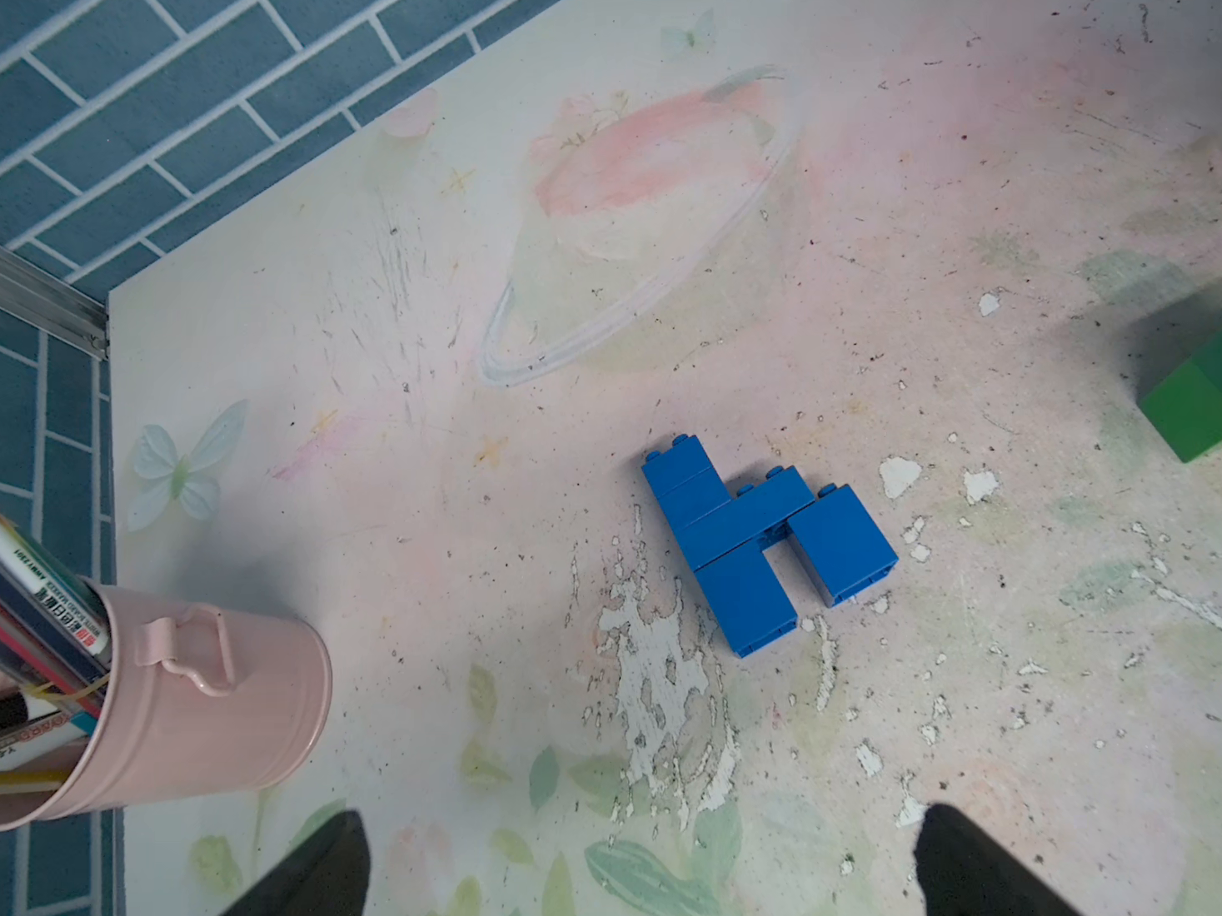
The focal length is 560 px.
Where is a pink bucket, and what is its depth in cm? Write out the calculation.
Pixel: (219, 693)
Edges: (115, 587), (151, 801)
Apparent size = √((151 - 115)² + (801 - 587)²) = 217 px
Real size ≈ 9.3 cm
Depth = focal length × real size / apparent size = 560 × 9.3 / 217 = 24.0 cm
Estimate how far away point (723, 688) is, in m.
0.27
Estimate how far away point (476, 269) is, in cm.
38.8
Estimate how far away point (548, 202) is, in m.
0.39
